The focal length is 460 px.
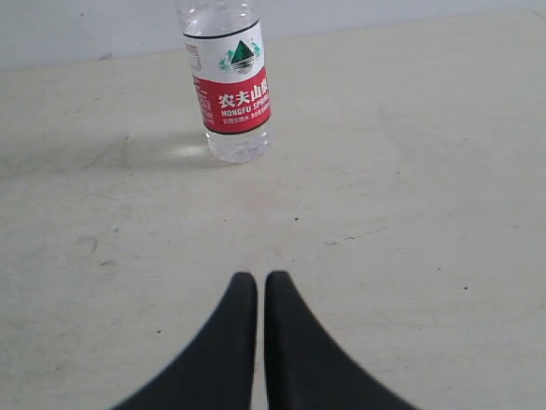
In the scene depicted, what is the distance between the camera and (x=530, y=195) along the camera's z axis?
0.360 meters

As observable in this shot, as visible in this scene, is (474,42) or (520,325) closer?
(520,325)

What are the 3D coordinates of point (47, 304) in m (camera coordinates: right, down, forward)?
(-0.161, 0.071, 0.331)

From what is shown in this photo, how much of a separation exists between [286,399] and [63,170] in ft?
1.450

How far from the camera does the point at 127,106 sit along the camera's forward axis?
0.538 m

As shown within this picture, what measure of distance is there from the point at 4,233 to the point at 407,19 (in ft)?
1.806

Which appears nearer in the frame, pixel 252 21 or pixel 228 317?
pixel 228 317

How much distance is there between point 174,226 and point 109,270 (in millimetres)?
60

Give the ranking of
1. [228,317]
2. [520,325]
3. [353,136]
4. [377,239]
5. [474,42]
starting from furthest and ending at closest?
[474,42]
[353,136]
[377,239]
[520,325]
[228,317]

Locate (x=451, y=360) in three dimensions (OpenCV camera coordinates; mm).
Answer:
(101, 88, 269)

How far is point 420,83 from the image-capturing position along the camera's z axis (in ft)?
1.661

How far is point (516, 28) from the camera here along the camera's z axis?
0.583 metres

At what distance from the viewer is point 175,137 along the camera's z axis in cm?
47.7

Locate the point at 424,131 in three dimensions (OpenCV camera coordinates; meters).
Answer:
(0.144, -0.070, 0.438)

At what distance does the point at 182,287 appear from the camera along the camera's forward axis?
32.9 centimetres

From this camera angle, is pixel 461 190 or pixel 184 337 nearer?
pixel 184 337

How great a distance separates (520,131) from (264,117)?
0.232m

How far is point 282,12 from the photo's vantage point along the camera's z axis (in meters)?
0.610

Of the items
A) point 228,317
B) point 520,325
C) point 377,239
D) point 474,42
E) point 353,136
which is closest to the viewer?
point 228,317

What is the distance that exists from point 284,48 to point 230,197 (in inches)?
12.07

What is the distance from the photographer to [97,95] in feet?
1.867

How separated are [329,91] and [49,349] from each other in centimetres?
37.1

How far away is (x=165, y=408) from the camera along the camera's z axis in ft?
0.208
